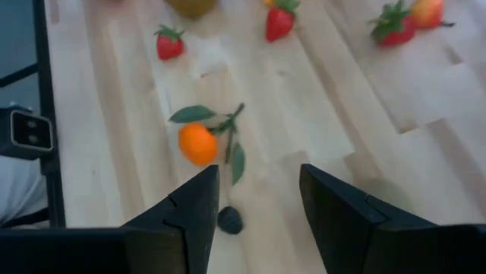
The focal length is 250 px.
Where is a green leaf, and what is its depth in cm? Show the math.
Location: (193, 113)
Edges: (170, 117), (212, 110)
Size in the image = √((212 − 170)² + (117 − 110)²) = 43 px
Real size ≈ 4.5 cm
Depth = focal length × real size ÷ size in the image = 250 × 4.5 ÷ 43 = 26.2 cm
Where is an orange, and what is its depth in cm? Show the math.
Location: (198, 141)
Edges: (181, 128), (213, 159)
Size in the image = √((213 − 181)² + (159 − 128)²) = 45 px
Real size ≈ 4.2 cm
Depth = focal length × real size ÷ size in the image = 250 × 4.2 ÷ 45 = 23.3 cm
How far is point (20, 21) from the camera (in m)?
1.608
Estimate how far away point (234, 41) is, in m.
0.295
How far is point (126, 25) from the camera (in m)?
0.335
